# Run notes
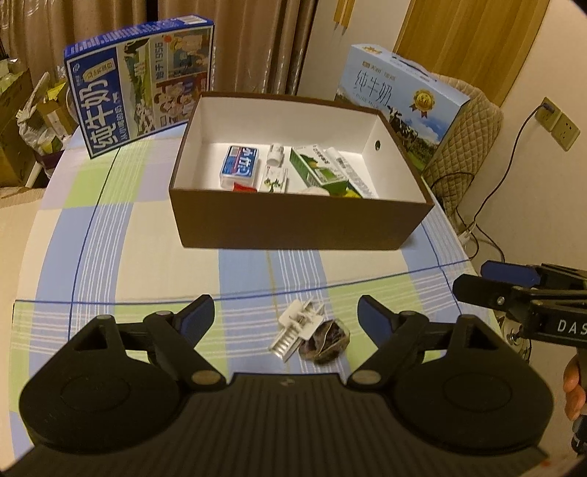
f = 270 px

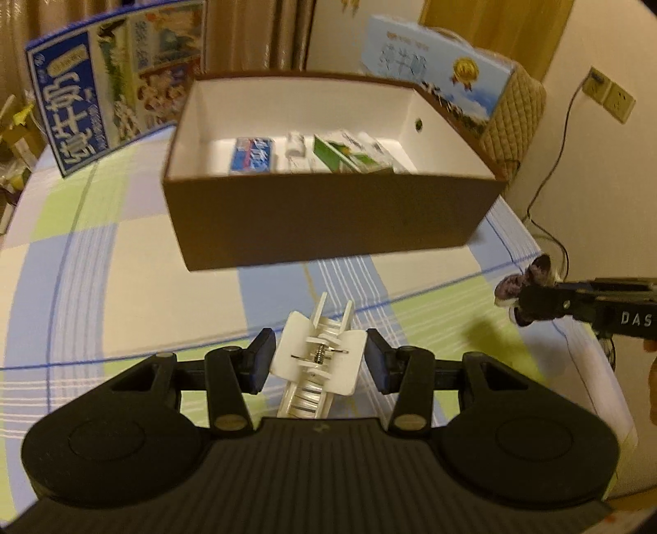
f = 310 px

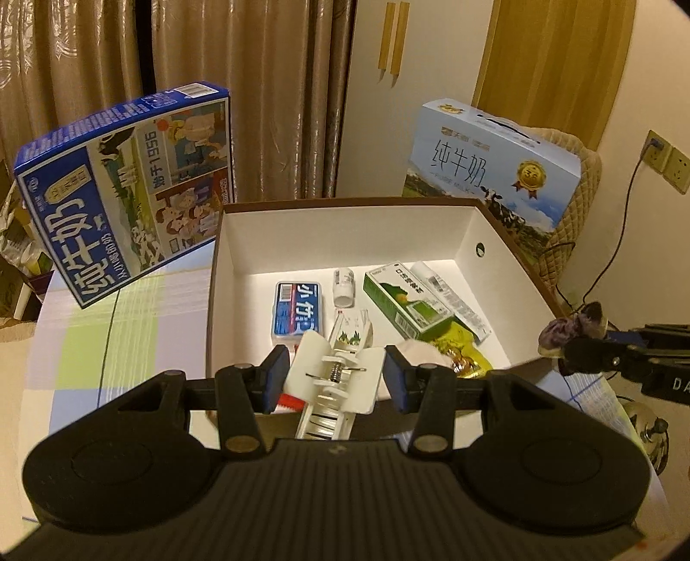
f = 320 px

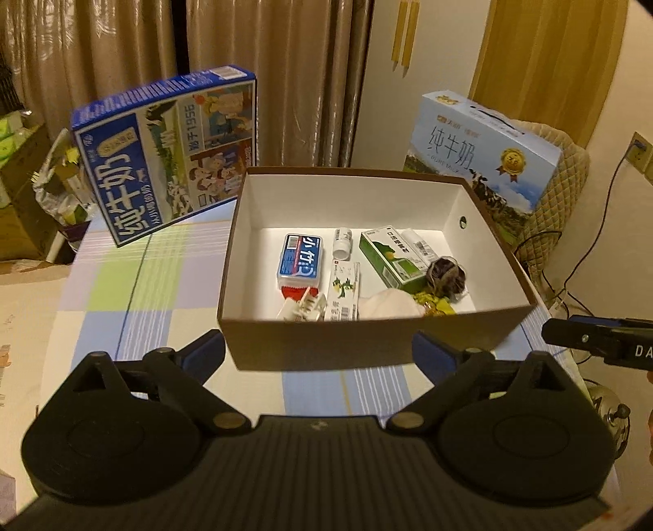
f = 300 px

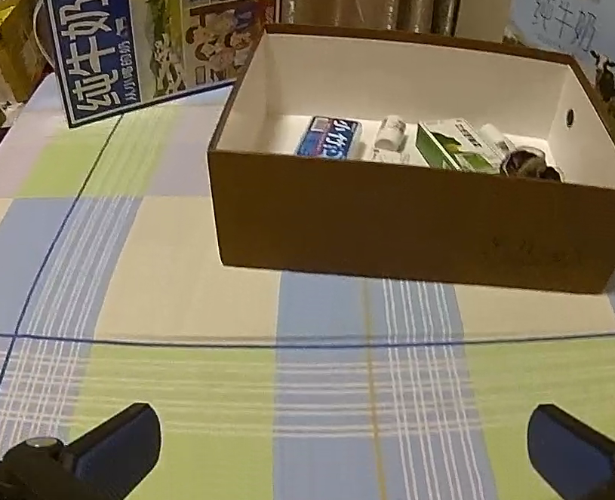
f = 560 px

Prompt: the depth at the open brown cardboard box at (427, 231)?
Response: approx. 0.427 m

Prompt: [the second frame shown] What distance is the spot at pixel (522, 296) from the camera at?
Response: approx. 0.178 m

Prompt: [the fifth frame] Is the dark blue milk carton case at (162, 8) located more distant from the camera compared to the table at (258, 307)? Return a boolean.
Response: true

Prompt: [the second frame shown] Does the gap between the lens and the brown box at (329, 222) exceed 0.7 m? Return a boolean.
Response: false

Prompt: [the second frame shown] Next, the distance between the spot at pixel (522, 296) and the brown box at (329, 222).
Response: approx. 0.177 m

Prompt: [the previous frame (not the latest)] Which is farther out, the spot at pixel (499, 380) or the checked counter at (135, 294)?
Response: the checked counter at (135, 294)

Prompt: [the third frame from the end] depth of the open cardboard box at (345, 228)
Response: approx. 0.408 m

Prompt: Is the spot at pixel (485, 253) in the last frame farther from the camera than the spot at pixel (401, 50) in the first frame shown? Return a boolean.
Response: false

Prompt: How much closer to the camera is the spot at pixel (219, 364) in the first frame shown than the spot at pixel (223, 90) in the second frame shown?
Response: 0.077 m

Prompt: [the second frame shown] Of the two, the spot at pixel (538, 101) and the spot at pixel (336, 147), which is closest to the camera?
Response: the spot at pixel (336, 147)

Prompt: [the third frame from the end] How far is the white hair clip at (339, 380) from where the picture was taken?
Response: approx. 0.142 m

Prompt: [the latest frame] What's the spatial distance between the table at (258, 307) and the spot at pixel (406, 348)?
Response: approx. 0.122 m

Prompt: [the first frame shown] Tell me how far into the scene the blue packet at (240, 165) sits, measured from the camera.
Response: approx. 0.439 m

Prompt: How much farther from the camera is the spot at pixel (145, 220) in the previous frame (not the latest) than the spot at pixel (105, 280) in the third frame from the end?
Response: 0.081 m

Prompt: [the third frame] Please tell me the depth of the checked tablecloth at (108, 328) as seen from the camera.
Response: approx. 0.340 m

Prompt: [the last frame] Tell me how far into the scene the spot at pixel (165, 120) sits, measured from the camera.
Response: approx. 0.640 m

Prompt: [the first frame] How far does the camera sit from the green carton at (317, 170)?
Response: approx. 0.454 m

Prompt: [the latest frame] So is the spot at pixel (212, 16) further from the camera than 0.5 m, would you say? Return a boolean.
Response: true

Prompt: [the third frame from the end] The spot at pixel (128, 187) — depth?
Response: approx. 0.318 m

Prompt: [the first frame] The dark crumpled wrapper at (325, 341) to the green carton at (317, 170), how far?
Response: approx. 0.285 m

